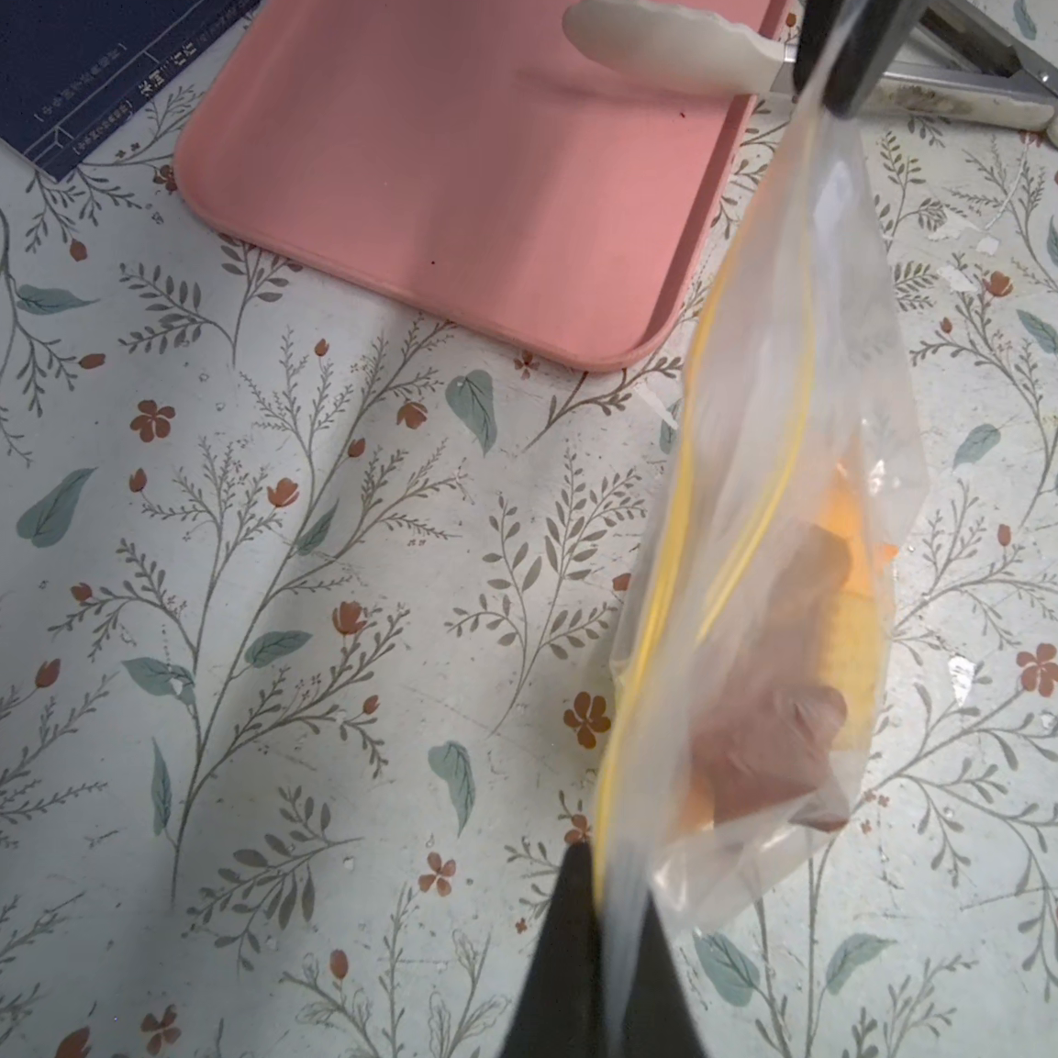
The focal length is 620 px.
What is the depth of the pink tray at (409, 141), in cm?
28.0
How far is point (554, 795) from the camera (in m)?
0.21
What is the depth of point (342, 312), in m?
0.25
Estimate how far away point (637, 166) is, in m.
0.27
